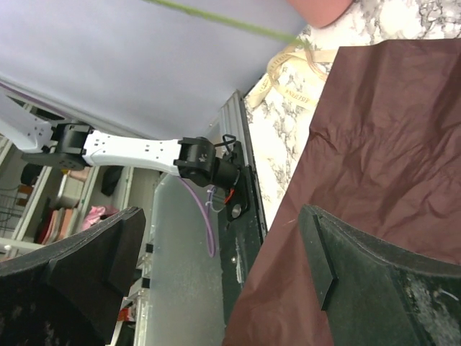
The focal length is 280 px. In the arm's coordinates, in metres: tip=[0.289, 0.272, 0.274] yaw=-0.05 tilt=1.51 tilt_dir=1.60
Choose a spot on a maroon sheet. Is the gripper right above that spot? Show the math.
Maroon sheet: pixel (379, 163)
Where the gripper would land: (429, 283)
Error right in the picture ≈ -0.004 m
Error up in the picture ≈ 0.152 m
Picture right, in the arm's axes = (cos(yaw), sin(yaw)) = (cos(-0.05), sin(-0.05)) = (0.999, -0.050)
Picture up, in the arm's axes = (-sin(yaw), cos(yaw)) = (0.050, 0.999)
Move = error right × picture right + error up × picture up = -0.004 × (0.999, -0.050) + 0.152 × (0.050, 0.999) = (0.004, 0.152) m
Goal = tip + move = (0.289, 0.272) + (0.004, 0.152) = (0.293, 0.424) m
Distance to move = √(0.004² + 0.152²) = 0.152 m
Lined up (within 0.02 m)? 0.152 ≥ 0.02, so no
